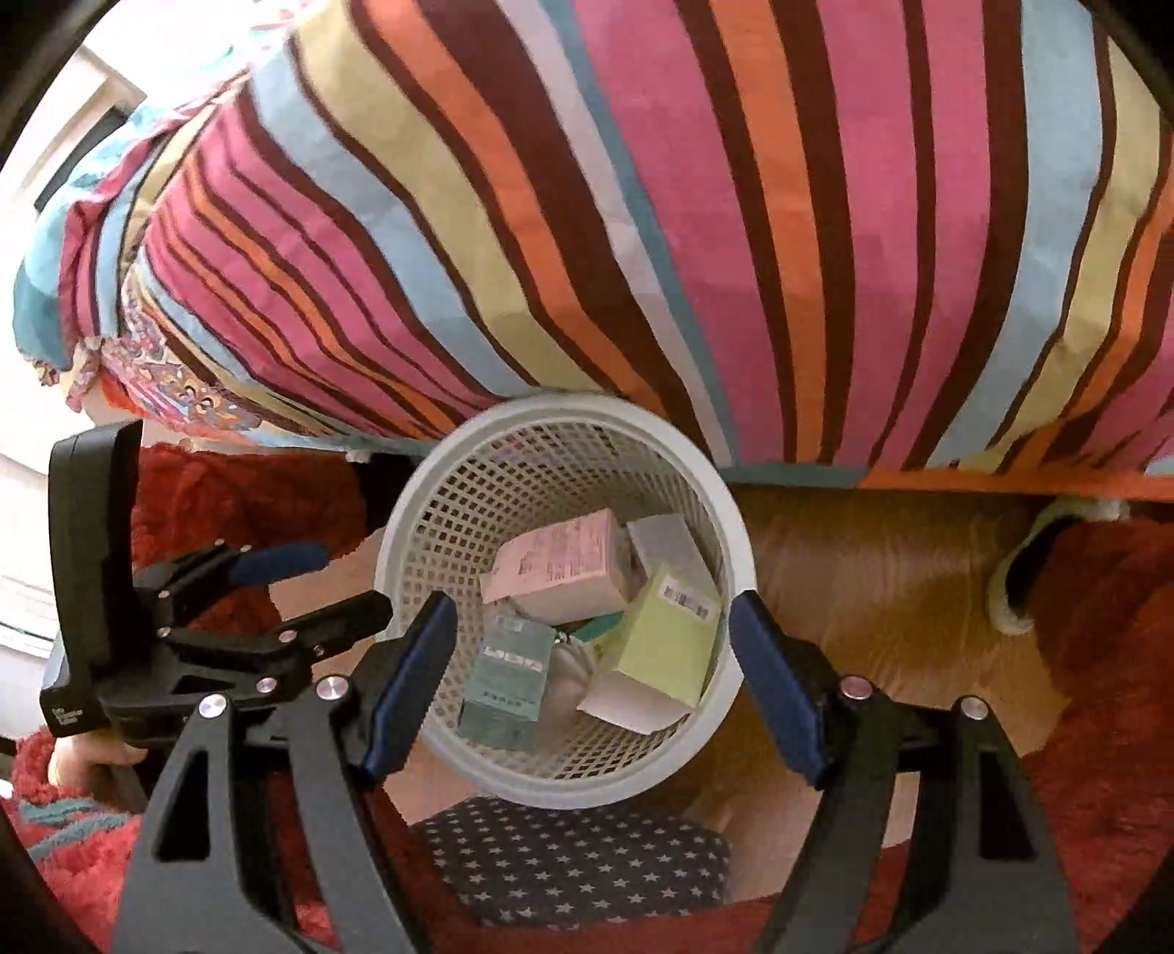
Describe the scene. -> A round plastic basket holding several small boxes sits on a wooden floor beside a brightly striped cover. Black gripper fingers with blue pads reach in from the bottom of the view. Someone in fuzzy red clothing is partly visible around the edges.
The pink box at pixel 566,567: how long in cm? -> Roughly 11.3 cm
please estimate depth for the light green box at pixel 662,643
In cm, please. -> Roughly 23.4 cm
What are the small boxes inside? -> A round plastic basket
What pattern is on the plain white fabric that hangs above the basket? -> That fabric isn't plain white; it has multicoloured stripes.
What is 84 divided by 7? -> 84 divided by 7 is 12.
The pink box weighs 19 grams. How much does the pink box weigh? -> 19 grams
